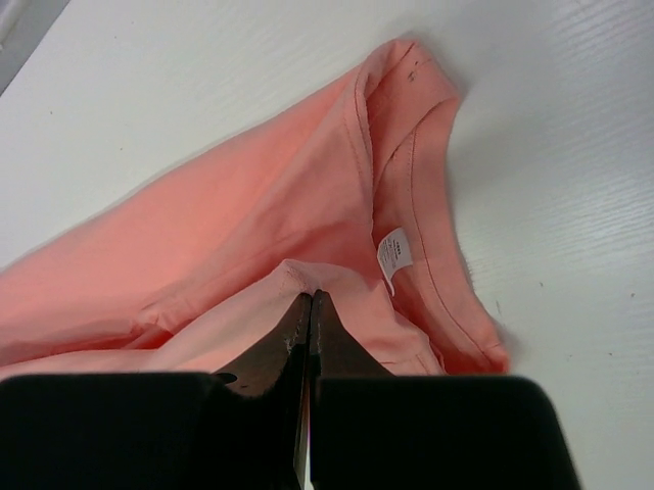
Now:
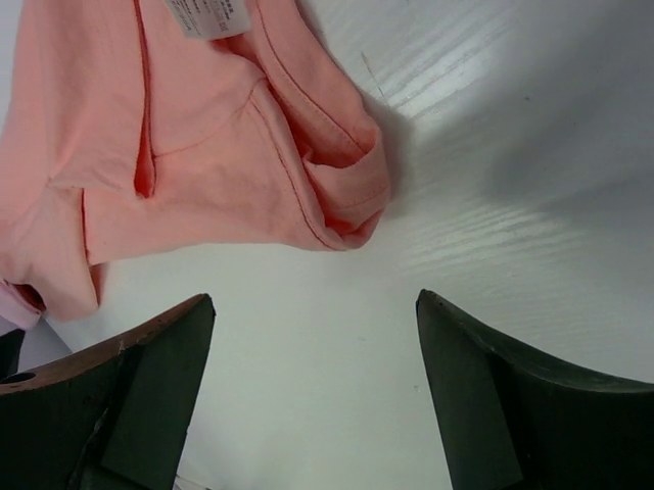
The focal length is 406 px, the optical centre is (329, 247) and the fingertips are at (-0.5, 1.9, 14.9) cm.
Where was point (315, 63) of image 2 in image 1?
[465, 304]
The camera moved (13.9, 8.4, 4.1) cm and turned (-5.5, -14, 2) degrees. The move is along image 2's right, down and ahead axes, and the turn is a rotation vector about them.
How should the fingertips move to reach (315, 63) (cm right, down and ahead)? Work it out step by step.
Match in image 1: (465, 304)
Lens distortion: small
Without the rotation = (465, 304) rotated by (5.5, 14, -2) degrees = (588, 262)
Parallax in x = 588 - 315 = 273 px
Pixels from centre = 588 - 329 = 259 px
Depth = (focal length * move right - pixels from centre * move ahead) / parallax = (406 * 13.9 - 259 * 4.1) / 273 = (5643.4 - 1061.9) / 273 = 4581.5 / 273 = 16.8 cm
Right of the camera = (x - centre x) * depth / focal length = (315 - 329) * 16.8 / 406 = -0.6 cm
Down from the camera = (y - centre y) * depth / focal length = (63 - 247) * 16.8 / 406 = -7.6 cm
From the fingertips = (right, down, depth) - fingertips = (-0.6, -7.6, 16.8) - (-0.5, 1.9, 14.9) = (-0.1, -9.5, 1.9) cm
Between the fingers? no
